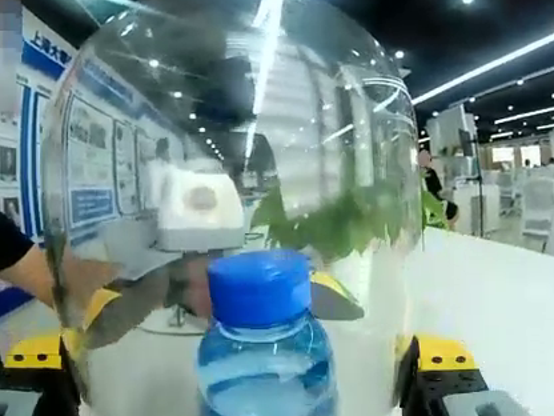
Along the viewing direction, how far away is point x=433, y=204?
That's 0.47 meters.
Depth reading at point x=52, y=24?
Roughly 1.44 meters from the viewpoint.
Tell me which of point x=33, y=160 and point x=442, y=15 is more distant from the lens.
I think point x=442, y=15.
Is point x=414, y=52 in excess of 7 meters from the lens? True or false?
False.
